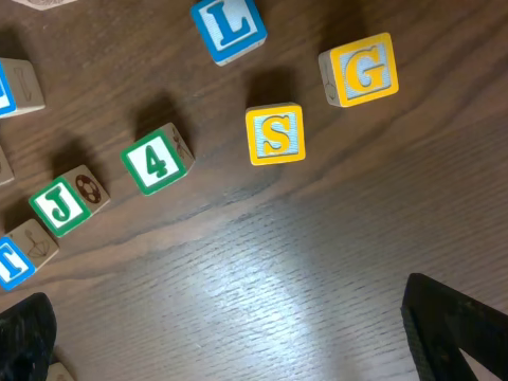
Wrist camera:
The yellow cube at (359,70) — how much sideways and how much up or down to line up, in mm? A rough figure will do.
right: 71 mm / up: 54 mm
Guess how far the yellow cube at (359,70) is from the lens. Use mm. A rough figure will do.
approx. 172 mm
